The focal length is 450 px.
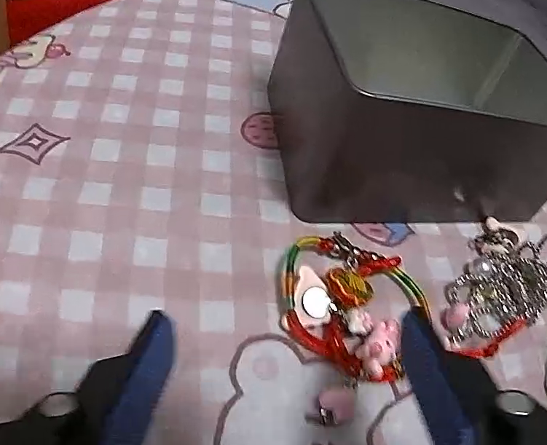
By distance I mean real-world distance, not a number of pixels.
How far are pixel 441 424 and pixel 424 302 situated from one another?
9.2 centimetres

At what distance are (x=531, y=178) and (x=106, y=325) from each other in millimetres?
189

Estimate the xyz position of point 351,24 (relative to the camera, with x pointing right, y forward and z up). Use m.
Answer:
(0.039, 0.209, 0.100)

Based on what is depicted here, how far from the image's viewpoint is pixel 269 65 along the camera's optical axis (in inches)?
9.56

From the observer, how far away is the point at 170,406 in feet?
0.42

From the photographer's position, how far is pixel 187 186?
0.18 m

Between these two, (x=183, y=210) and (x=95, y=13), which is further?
(x=95, y=13)

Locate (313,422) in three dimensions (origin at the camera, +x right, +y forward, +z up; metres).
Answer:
(0.012, 0.135, -0.065)

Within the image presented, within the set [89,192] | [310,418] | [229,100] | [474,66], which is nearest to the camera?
[310,418]

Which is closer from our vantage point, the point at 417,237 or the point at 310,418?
the point at 310,418

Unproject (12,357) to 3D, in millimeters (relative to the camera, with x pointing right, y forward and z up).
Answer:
(-83, 122, -44)

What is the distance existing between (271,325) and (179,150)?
86 mm

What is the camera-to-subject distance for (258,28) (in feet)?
0.87

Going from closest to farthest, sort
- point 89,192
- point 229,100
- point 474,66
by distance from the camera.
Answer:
point 89,192 → point 229,100 → point 474,66

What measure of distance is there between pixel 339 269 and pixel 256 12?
0.641 feet

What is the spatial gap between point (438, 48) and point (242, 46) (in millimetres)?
112

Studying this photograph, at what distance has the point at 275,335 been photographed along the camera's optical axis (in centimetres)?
15.1

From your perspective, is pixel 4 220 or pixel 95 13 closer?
pixel 4 220

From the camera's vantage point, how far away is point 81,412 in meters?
0.07

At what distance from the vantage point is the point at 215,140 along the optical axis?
0.652 feet

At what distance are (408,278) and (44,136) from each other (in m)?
0.17

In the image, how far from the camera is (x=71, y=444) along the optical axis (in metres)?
0.07

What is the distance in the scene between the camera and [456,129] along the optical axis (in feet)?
0.49
